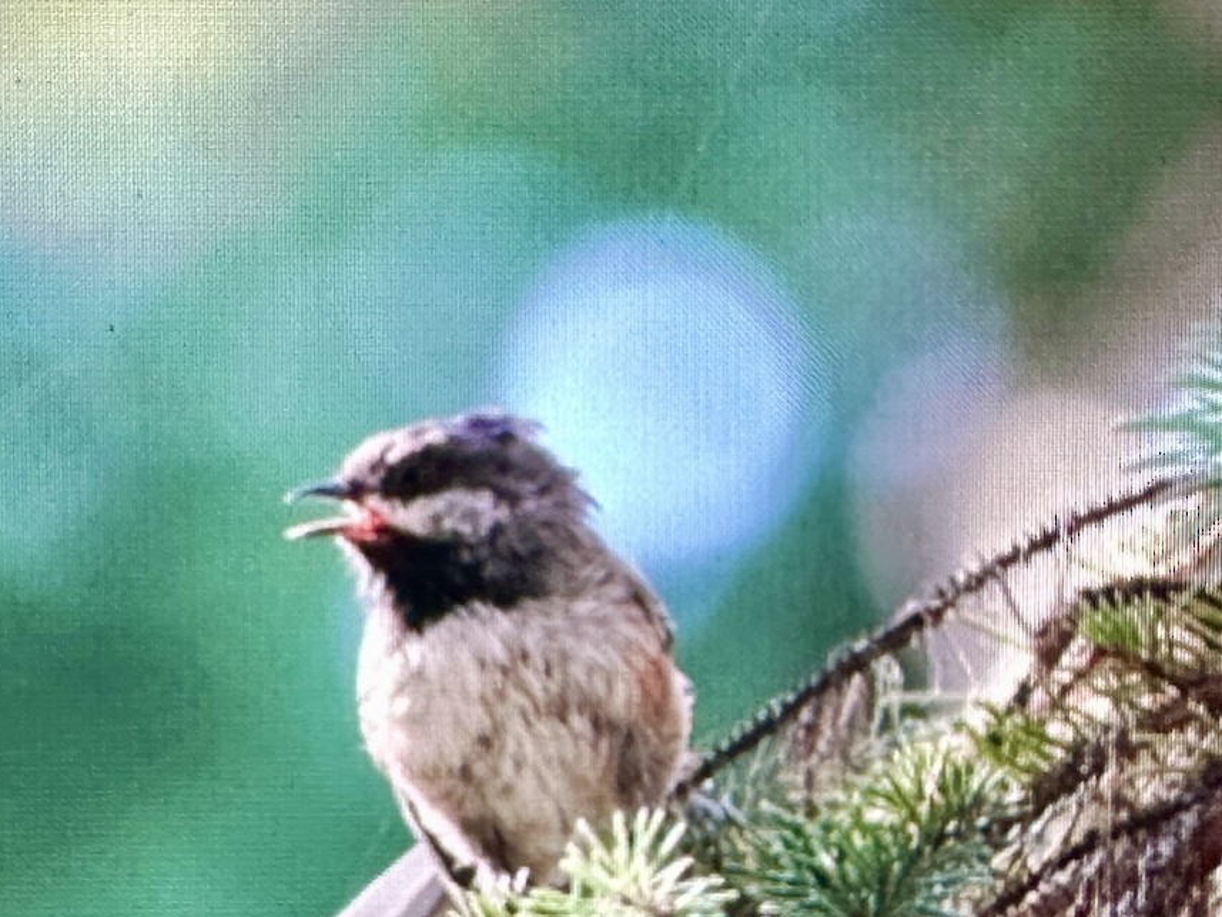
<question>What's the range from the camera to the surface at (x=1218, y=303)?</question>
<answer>436 mm.</answer>
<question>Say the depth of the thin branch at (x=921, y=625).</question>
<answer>429 mm.</answer>
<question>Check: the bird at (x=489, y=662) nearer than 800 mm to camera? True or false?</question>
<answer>True.</answer>
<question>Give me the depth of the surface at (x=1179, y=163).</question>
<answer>439 mm.</answer>
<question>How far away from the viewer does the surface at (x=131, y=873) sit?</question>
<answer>433 mm.</answer>
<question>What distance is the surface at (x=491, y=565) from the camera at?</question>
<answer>482 mm.</answer>
